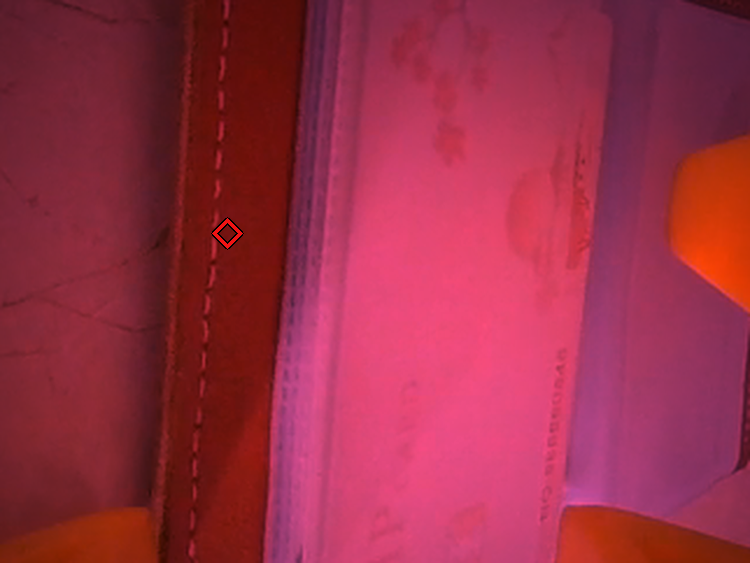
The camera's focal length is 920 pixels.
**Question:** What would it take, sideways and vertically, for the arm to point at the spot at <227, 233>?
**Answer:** left 1.3 centimetres, up 3.0 centimetres

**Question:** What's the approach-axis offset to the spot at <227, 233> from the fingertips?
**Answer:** 1.4 centimetres

